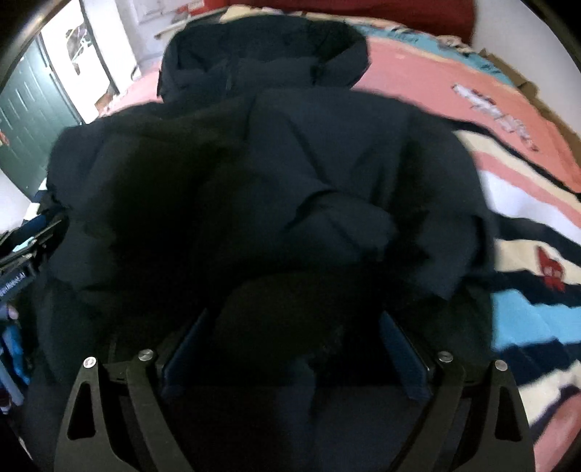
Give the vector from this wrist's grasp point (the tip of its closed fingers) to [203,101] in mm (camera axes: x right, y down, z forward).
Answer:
(-106, -204, 72)

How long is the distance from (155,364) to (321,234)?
9.2 cm

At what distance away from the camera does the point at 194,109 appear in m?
0.199

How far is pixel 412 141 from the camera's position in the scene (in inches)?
4.46

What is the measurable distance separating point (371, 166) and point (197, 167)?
10.3cm

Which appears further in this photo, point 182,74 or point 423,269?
point 182,74

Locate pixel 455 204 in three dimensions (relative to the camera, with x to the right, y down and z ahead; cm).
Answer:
(8.8, -2.4, 9.9)

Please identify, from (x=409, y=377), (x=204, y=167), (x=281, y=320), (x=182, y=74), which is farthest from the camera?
(x=182, y=74)

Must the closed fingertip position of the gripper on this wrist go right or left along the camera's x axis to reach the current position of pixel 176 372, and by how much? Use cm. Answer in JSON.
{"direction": "left", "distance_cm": 4.6}

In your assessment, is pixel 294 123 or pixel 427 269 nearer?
pixel 427 269

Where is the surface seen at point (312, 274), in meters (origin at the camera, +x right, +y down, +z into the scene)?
(0.008, 0.013, 0.106)

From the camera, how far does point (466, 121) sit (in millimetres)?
240

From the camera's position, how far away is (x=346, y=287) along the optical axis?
10.5 cm

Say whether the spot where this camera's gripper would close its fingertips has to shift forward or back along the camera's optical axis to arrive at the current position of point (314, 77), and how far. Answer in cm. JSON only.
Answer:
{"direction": "forward", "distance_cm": 6.8}

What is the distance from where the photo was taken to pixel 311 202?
0.111 m

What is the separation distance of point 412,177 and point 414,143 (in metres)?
0.024

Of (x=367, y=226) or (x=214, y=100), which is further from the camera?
(x=214, y=100)

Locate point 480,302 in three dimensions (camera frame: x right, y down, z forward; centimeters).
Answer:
(11.9, 3.6, 10.5)

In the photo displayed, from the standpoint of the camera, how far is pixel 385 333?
0.097 metres

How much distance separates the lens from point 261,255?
0.108 m

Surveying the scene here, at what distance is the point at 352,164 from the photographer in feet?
0.407

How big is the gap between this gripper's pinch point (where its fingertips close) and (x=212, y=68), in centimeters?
28.4

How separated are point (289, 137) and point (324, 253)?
2.85 inches

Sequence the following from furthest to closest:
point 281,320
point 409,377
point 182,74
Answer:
point 182,74
point 281,320
point 409,377

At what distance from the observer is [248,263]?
0.108 metres

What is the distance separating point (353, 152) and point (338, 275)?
0.074m
